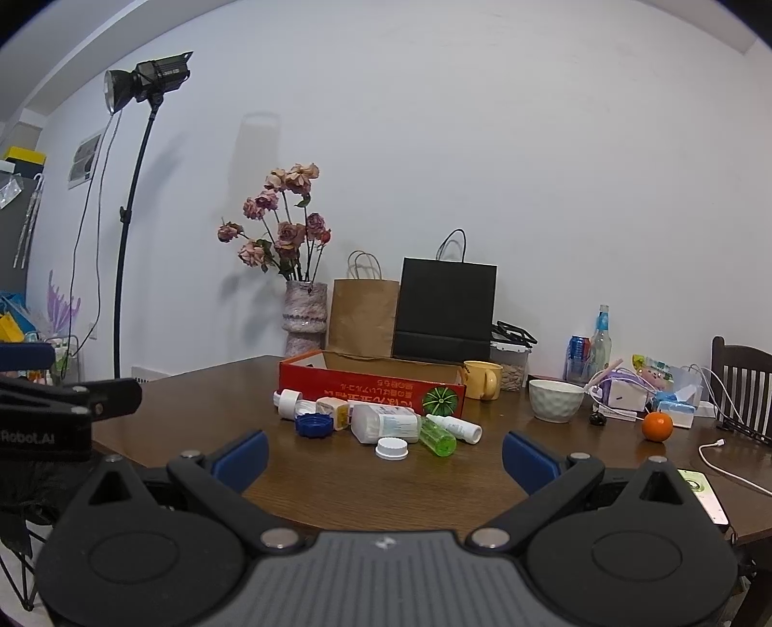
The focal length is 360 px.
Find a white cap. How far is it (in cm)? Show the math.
Position in the image: (390, 447)
Opposite edges: (376, 447), (407, 450)
Size in pixels = √((407 − 376)² + (450 − 447)²) = 31 px
Real size ≈ 4.0 cm
Distance from the camera = focal length × real size / size in pixels = 360 × 4.0 / 31 = 46.5 cm
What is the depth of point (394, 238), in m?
1.050
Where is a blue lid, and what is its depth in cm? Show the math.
Position in the image: (309, 425)
Opposite edges: (295, 425), (333, 425)
Size in pixels = 333 − 295 = 38 px
Real size ≈ 5.3 cm
Distance from the camera = focal length × real size / size in pixels = 360 × 5.3 / 38 = 50.2 cm
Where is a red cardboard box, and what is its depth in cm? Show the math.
Position in the image: (427, 388)
Opposite edges: (279, 372), (464, 393)
Size in pixels = √((464 − 279)² + (393 − 372)²) = 186 px
Real size ≈ 32.9 cm
Distance from the camera = focal length × real size / size in pixels = 360 × 32.9 / 186 = 63.7 cm
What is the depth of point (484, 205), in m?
0.983
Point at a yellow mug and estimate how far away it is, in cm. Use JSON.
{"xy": [481, 375], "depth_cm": 78.9}
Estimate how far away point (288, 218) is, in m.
1.098
